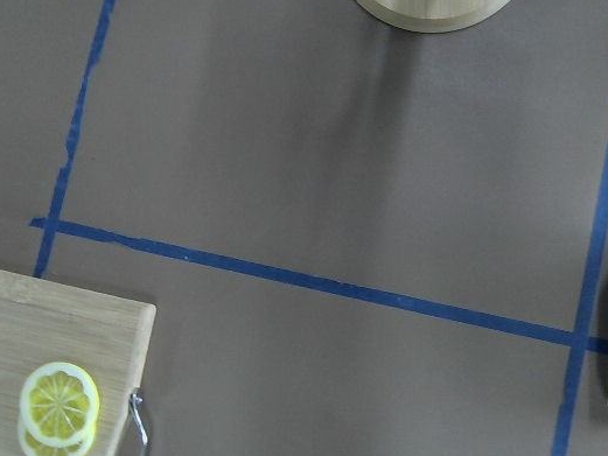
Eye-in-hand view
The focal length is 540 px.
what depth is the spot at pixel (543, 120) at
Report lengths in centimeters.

It's roughly 38.9 cm from the lens.

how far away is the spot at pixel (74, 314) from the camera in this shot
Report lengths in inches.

It's 16.0 in away.

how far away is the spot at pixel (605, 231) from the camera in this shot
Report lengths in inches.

14.7 in.

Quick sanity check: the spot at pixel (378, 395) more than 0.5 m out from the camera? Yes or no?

No.

